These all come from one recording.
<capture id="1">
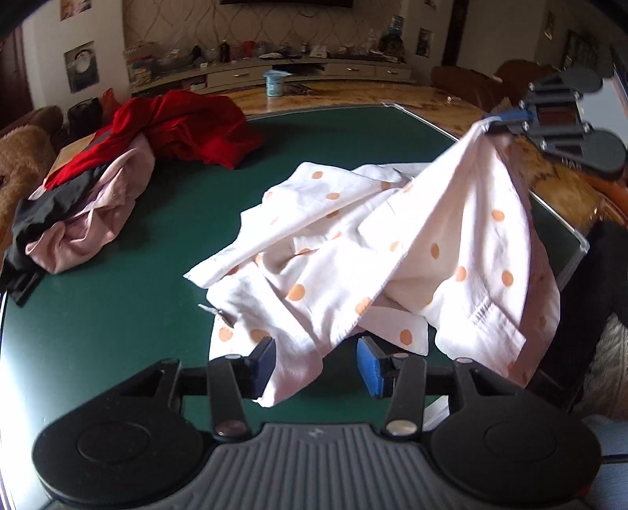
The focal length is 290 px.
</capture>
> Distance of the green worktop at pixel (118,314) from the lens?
22.6 cm
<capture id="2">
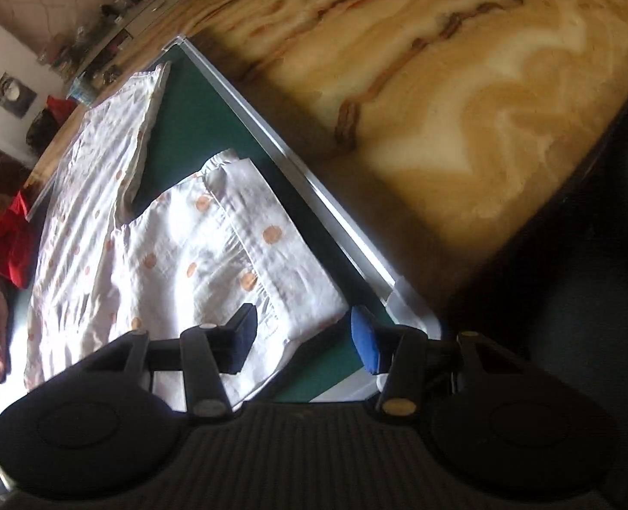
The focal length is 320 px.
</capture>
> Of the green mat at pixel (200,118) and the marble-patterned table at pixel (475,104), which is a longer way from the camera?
the green mat
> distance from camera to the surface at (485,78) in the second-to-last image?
140.5 cm
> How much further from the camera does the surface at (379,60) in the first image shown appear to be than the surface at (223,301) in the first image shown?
183.0 cm
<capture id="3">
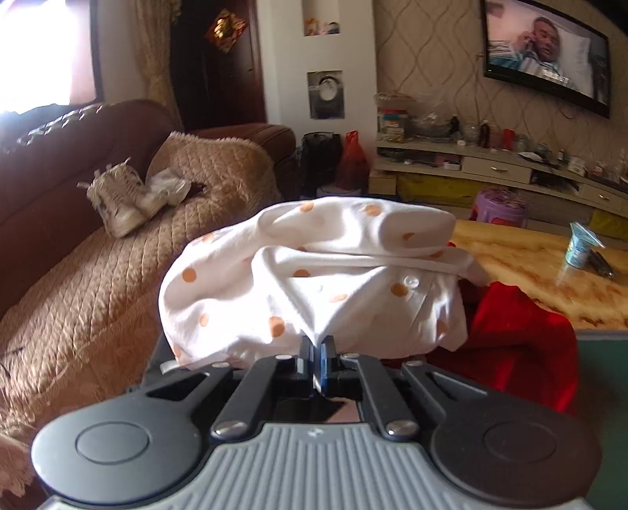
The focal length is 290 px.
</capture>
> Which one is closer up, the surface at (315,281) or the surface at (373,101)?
the surface at (315,281)
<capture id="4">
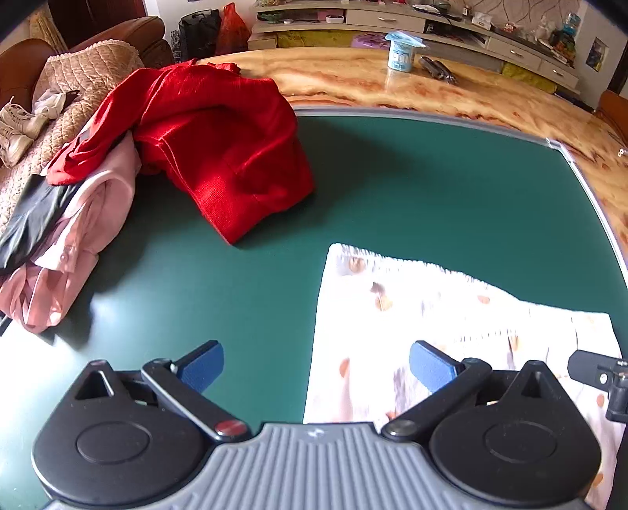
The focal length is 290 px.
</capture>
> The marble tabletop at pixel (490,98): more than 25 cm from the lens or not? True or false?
true
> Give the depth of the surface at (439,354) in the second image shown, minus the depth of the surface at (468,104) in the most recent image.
-30.2 cm
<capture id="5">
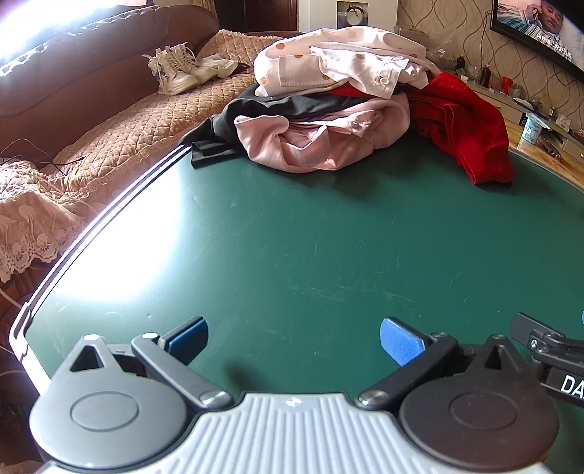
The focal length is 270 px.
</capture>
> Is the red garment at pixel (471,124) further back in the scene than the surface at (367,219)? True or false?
true
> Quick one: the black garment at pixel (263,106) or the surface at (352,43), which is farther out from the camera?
the surface at (352,43)
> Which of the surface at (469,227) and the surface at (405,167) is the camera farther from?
the surface at (405,167)
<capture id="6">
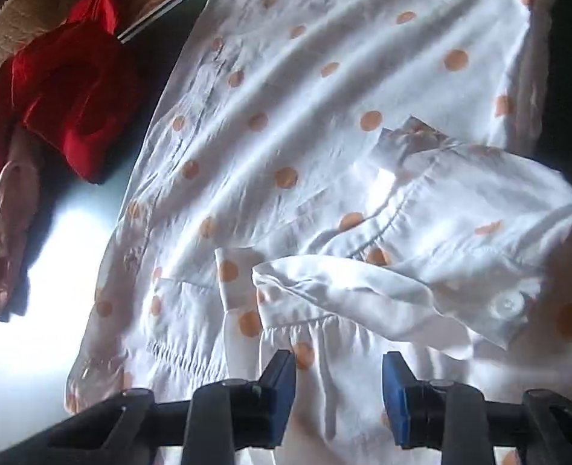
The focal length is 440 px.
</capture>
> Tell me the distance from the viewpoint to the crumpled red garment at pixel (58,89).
40.1 cm
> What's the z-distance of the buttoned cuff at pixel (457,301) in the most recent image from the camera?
14.2 cm
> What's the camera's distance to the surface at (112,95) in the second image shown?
50.4 cm
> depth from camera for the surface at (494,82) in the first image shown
140.8 cm
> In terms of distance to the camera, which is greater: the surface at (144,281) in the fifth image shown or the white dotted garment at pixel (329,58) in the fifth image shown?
the white dotted garment at pixel (329,58) in the fifth image shown
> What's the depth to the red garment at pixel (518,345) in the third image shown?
19.3 cm
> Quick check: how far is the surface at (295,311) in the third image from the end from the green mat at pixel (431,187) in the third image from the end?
18.0 cm
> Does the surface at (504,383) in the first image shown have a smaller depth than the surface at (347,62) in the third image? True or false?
true
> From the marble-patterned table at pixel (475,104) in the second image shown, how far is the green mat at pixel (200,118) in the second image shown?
26.8 cm
